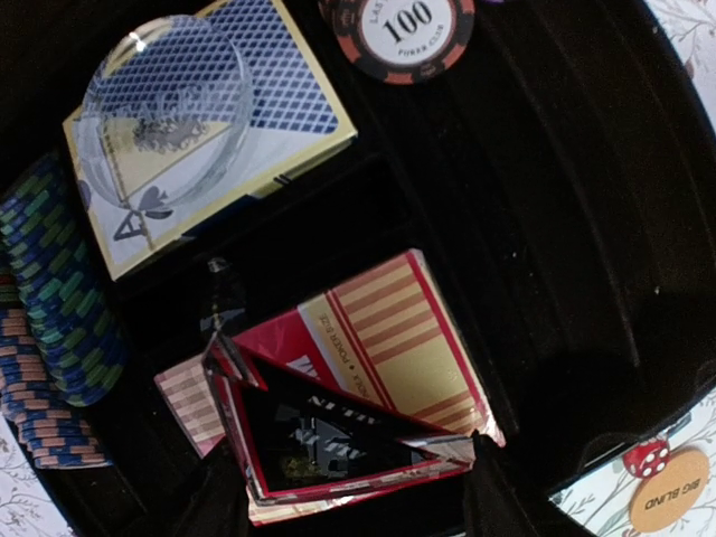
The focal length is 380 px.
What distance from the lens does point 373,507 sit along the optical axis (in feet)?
0.342

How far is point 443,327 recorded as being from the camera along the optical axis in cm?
9.6

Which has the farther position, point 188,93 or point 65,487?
point 65,487

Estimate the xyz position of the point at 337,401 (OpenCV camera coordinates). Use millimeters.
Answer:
(-4, 35, 93)

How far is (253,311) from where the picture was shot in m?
0.108

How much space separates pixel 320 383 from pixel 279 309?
0.024m

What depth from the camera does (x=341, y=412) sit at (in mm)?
91

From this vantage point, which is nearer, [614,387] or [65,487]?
[614,387]

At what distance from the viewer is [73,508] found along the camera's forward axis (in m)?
0.119

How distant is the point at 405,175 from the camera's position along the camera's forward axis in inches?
3.80

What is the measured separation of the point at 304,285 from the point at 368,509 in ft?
0.244

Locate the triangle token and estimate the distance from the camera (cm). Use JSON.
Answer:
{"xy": [326, 437], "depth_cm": 8.9}

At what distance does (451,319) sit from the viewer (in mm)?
96

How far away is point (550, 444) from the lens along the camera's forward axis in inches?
3.67

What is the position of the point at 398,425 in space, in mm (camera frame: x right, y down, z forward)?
(11, 41, 91)

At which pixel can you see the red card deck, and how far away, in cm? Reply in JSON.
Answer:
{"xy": [386, 329], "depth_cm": 9.8}

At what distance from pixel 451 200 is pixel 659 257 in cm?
7.9

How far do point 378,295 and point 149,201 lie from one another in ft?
0.233

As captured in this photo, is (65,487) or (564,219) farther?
(65,487)
